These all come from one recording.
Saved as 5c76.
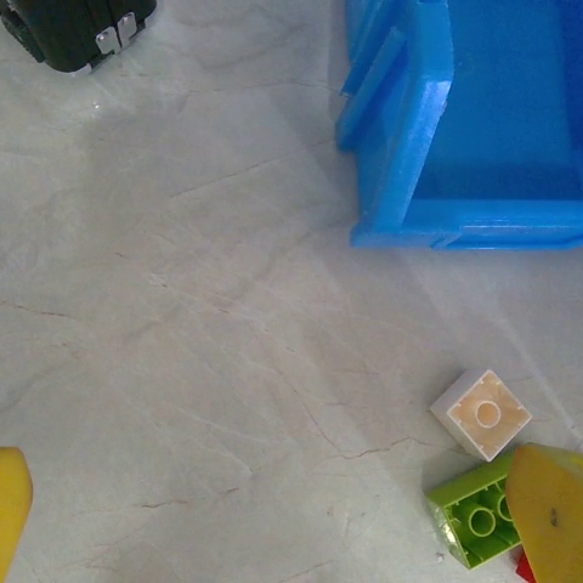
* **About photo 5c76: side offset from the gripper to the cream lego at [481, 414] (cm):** 11 to the right
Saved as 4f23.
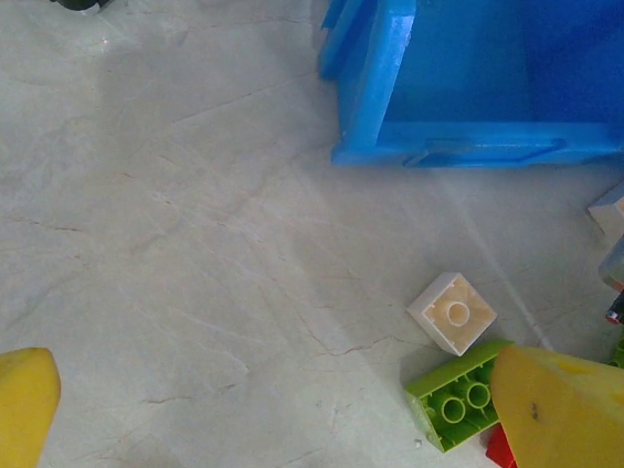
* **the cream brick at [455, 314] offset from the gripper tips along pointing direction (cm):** 12
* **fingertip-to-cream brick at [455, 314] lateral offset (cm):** 10 to the right
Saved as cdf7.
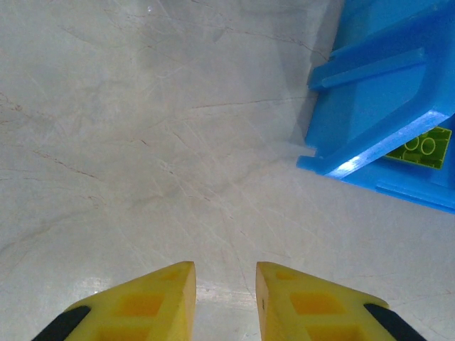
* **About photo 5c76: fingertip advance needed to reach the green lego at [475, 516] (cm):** 9
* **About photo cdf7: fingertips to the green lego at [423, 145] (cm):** 21
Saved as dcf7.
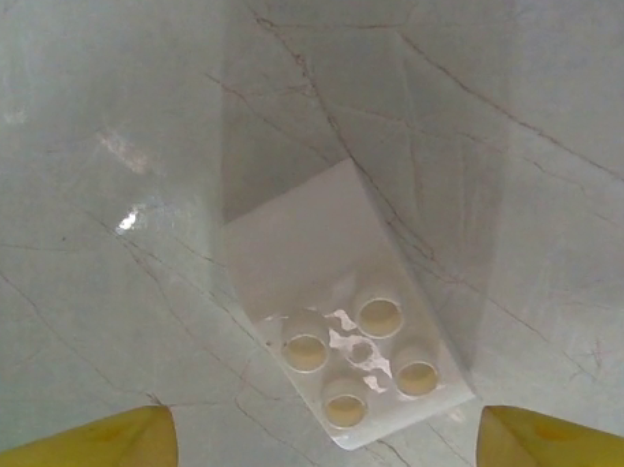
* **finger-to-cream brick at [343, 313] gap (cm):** 2
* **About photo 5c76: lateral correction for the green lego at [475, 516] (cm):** 10 to the right
